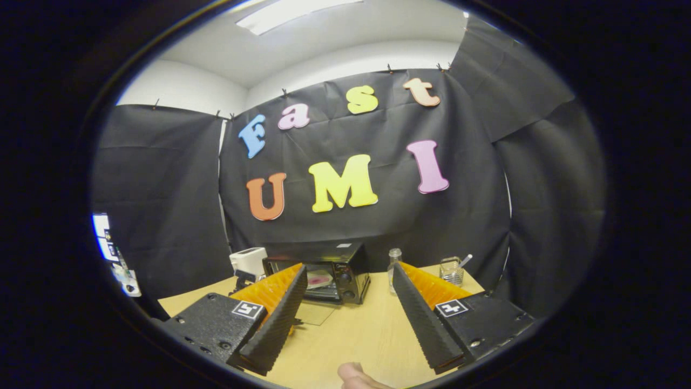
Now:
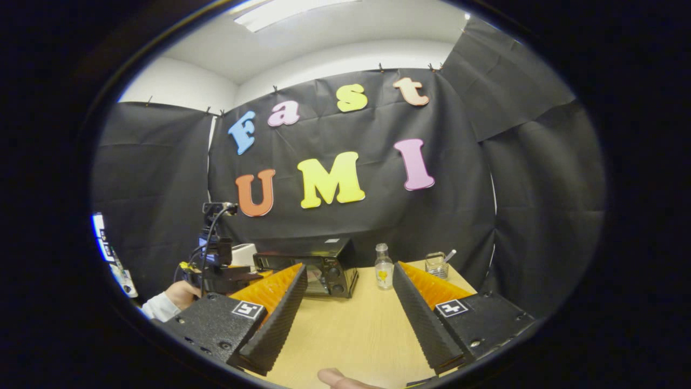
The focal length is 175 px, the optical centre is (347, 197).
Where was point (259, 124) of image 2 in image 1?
[270, 127]
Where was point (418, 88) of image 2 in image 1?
[428, 89]
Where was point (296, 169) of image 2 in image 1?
[307, 173]
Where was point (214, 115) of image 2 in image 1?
[223, 119]
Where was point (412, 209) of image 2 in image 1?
[426, 212]
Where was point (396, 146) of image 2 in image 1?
[409, 148]
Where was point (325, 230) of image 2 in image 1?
[337, 235]
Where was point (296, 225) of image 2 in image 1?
[308, 229]
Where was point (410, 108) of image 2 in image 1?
[421, 109]
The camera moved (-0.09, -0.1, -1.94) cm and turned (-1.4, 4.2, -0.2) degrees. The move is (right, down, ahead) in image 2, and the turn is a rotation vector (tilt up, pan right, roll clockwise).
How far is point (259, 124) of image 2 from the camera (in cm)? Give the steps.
Match in image 1: (270, 127)
Lens distortion: too large to triangulate
Estimated depth: about 100.9 cm
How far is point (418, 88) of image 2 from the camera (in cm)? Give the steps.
Match in image 1: (428, 89)
Lens distortion: too large to triangulate
Estimated depth: about 86.2 cm
